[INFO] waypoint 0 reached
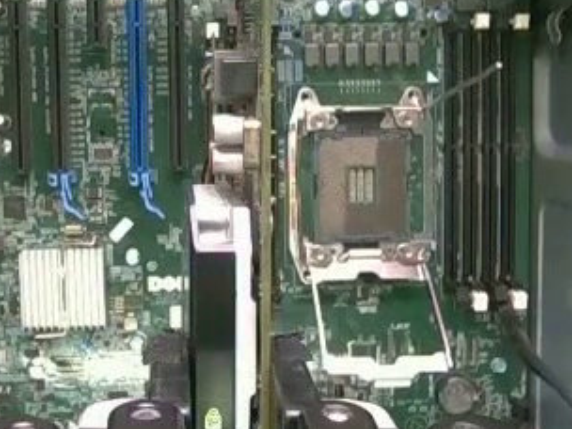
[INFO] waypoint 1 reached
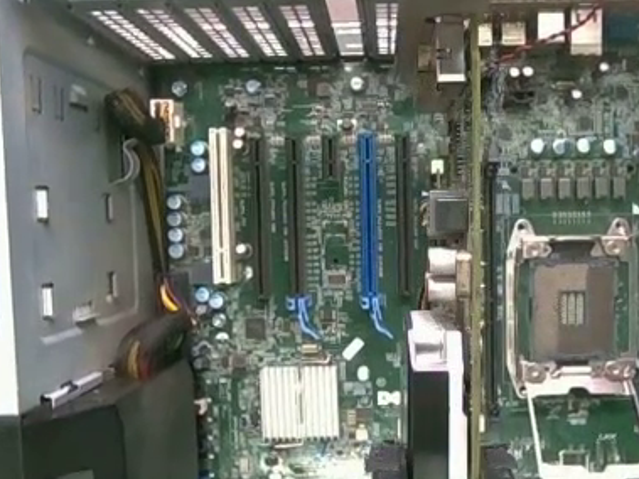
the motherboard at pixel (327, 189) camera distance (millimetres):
384
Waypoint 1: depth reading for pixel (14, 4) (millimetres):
262
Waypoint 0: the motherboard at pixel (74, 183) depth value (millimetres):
378
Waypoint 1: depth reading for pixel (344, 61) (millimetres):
380
